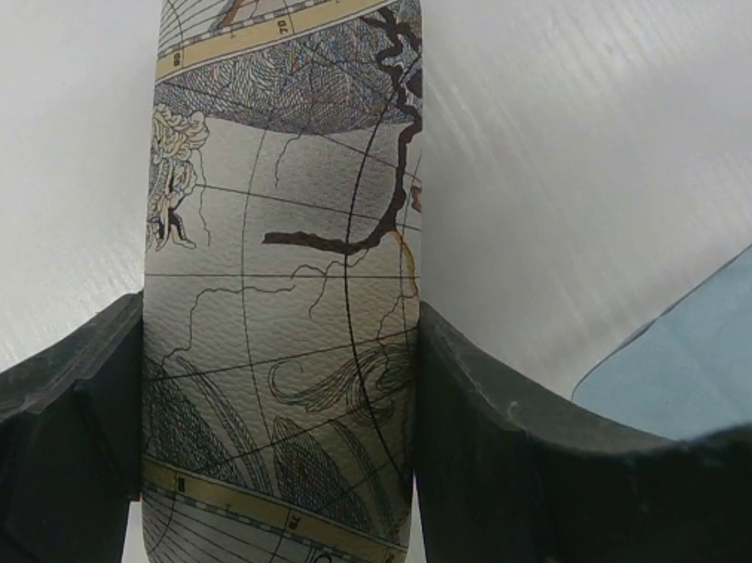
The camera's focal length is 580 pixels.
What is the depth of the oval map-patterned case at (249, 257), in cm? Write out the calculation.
Actual size ≈ 5.7 cm
Edge pixels: (145, 254), (417, 263)
Apparent size = √((417 - 145)² + (263 - 254)²) = 272 px
Distance = focal length · actual size / apparent size = 580 · 5.7 / 272 = 12.2 cm
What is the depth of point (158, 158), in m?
0.122
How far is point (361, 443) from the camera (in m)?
0.120
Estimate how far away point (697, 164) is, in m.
0.159
